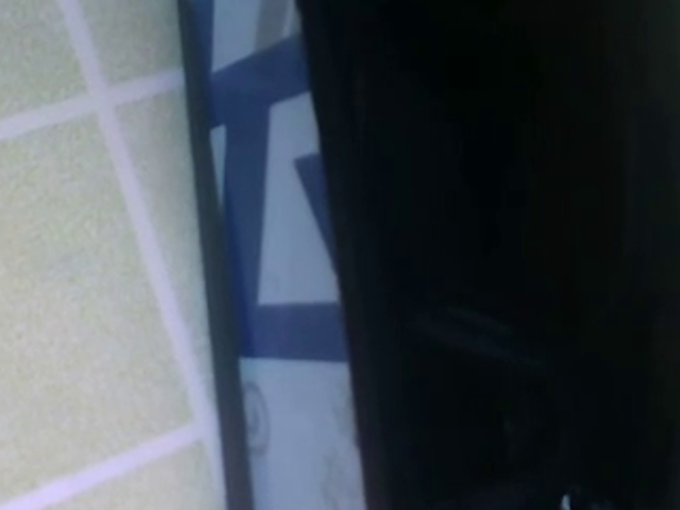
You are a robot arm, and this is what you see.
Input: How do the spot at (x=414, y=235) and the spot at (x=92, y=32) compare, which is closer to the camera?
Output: Comparing how far the spot at (x=414, y=235) and the spot at (x=92, y=32) are from the camera, the nearer is the spot at (x=414, y=235).
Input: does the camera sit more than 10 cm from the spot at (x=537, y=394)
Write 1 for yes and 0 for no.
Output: 1
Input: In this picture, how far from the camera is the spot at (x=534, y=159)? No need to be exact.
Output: Seen from the camera, the spot at (x=534, y=159) lies at a depth of 16 cm.
